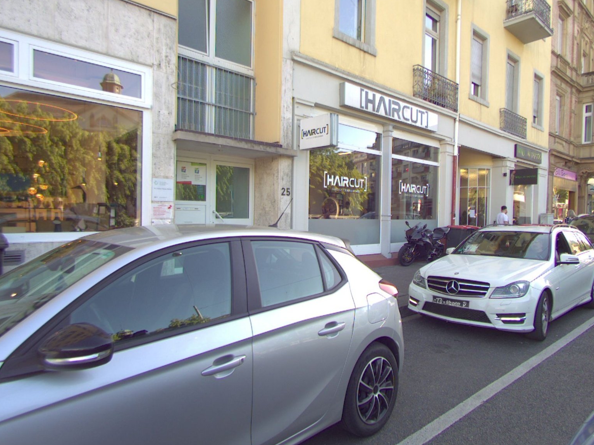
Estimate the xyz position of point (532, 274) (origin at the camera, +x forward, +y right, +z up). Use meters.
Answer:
(4.83, 2.97, -0.64)

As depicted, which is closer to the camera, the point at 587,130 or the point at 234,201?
the point at 234,201

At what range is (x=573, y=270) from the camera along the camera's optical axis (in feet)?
18.1

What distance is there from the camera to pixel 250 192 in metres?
8.23

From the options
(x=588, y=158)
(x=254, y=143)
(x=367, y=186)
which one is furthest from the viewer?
(x=588, y=158)

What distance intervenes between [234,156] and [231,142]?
132 cm

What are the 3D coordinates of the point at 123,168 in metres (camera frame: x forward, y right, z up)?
(7.44, -3.36, 1.00)

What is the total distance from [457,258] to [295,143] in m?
3.89

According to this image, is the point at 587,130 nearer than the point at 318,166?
No

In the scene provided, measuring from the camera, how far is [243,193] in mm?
8708

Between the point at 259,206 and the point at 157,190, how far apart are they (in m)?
2.53

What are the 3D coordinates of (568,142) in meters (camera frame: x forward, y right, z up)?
(19.77, 14.07, 3.98)

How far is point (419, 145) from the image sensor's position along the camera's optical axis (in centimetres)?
1353

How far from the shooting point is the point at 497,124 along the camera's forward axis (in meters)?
14.0

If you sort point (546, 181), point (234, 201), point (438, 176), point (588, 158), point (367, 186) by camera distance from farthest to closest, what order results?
point (588, 158), point (546, 181), point (438, 176), point (367, 186), point (234, 201)

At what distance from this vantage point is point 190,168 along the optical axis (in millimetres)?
7381

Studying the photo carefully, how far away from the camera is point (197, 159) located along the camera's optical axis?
24.5 ft

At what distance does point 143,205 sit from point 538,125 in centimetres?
1734

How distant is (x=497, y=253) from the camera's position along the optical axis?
5.67 meters

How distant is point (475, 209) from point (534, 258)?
10.8m

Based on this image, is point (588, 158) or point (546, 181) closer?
point (546, 181)

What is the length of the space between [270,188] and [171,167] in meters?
1.97

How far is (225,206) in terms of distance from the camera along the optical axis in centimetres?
937
